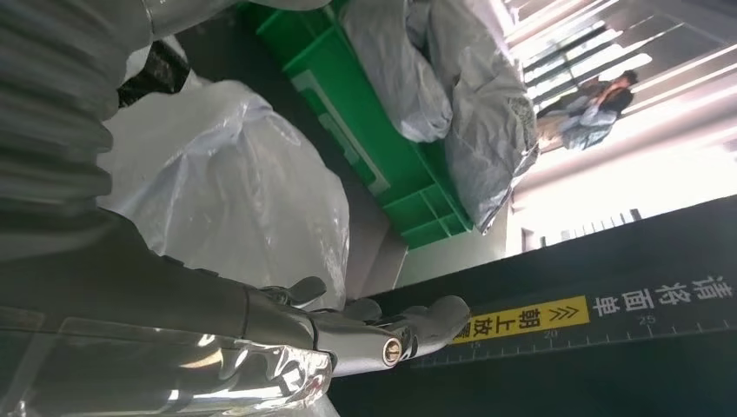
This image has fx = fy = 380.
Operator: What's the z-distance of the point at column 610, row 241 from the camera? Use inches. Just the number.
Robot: 9.4
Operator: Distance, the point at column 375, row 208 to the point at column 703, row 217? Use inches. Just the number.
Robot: 12.2
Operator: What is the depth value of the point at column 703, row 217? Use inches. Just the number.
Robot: 8.3
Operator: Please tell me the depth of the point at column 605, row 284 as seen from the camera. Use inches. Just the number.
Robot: 8.6
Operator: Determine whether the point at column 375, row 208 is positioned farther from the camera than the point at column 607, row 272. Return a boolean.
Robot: True
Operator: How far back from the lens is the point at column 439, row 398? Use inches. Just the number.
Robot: 8.9
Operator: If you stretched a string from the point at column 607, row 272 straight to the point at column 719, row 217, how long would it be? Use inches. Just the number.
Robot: 2.5
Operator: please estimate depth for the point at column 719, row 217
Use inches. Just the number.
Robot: 8.1
